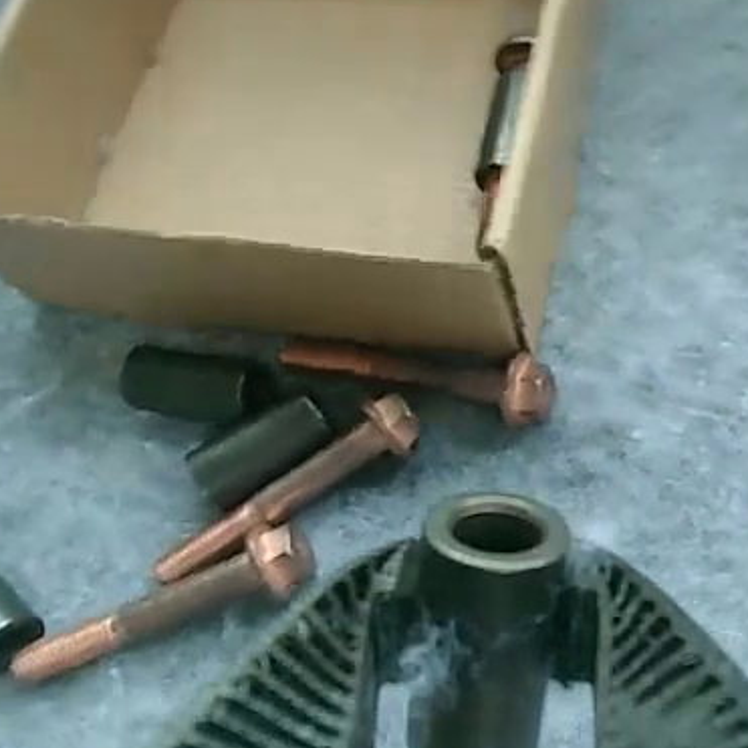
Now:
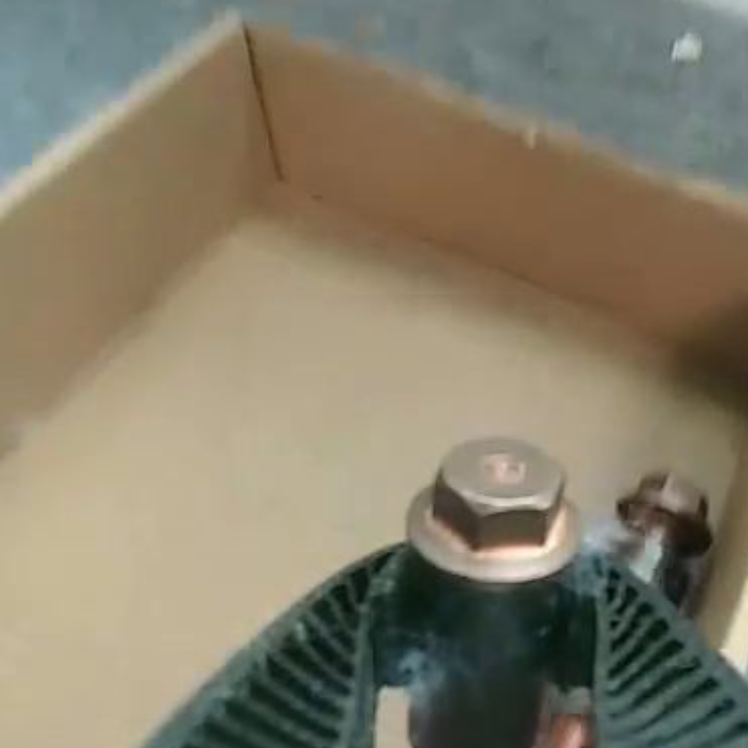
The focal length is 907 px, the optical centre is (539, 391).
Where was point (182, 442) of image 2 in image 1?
[206, 125]
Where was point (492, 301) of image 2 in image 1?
out of view
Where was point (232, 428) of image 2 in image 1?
[235, 107]
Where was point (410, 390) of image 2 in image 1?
[344, 47]
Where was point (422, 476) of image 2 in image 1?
[369, 95]
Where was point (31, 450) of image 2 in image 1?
[114, 159]
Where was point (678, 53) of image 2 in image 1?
out of view
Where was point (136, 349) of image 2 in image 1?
[153, 82]
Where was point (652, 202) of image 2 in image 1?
out of view
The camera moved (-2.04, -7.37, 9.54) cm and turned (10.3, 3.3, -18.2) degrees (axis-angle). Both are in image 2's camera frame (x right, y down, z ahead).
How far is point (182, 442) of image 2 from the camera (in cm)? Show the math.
Same point in image 1: (206, 125)
Lens distortion: small
Without the rotation = (206, 125) rotated by (-10.3, -3.3, 18.2) degrees = (236, 194)
Shift in y = 194 − 442 = -248 px
Pixels from centre = 194 − 391 = -197 px
Depth = (focal length × move down − pixels from centre × move ahead) ÷ shift = (907 × (-7.37) − (-197) × 9.54) ÷ (-248) = (-6684.59 − (-1879.38)) ÷ (-248) = -4805.21 ÷ (-248) = 19.4 cm
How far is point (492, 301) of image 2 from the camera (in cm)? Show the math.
Same point in image 1: out of view, so can't triangulate
Estimated depth ≈ 22.8 cm
